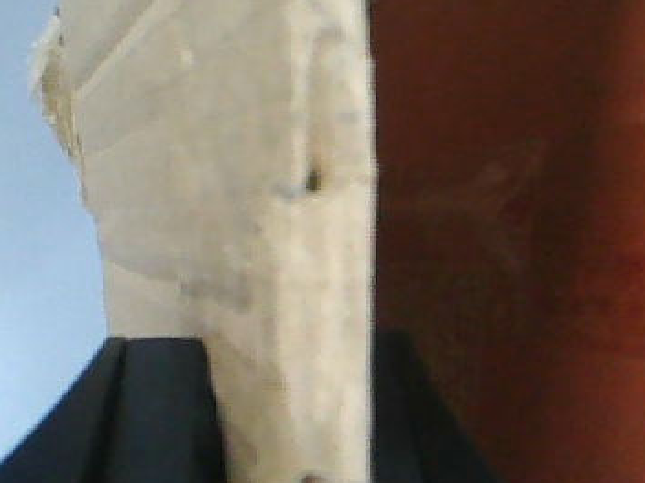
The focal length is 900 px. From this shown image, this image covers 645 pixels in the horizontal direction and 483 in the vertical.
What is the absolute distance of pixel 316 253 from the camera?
8.1 cm

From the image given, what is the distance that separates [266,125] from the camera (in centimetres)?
8.7

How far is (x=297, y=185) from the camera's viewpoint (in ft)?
0.267

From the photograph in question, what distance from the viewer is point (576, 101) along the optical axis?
0.547 feet

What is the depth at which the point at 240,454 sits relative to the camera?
0.299ft

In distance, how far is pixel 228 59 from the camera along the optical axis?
94 mm

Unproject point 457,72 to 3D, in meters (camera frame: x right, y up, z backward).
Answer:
(0.033, 0.041, -0.221)

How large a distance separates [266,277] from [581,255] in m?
0.092

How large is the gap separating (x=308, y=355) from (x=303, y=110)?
0.070ft

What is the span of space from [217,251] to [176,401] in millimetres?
17

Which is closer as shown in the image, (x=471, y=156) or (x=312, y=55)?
(x=312, y=55)

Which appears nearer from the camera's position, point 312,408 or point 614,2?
point 312,408

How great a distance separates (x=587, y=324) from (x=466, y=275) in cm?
5.4

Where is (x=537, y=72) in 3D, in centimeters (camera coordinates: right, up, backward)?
(4.2, 3.3, -18.1)

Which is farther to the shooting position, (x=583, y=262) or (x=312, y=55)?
(x=583, y=262)

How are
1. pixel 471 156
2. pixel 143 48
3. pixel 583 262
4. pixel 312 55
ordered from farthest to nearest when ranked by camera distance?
pixel 471 156
pixel 583 262
pixel 143 48
pixel 312 55

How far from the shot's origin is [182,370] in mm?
99

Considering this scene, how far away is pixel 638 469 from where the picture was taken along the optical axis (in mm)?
141

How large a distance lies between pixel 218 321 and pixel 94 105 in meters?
0.084

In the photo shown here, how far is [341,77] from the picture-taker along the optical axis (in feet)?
0.259

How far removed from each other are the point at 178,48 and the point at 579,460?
3.77 inches

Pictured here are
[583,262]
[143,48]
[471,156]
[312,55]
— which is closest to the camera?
[312,55]

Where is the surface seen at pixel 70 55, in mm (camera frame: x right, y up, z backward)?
(-55, 40, -191)
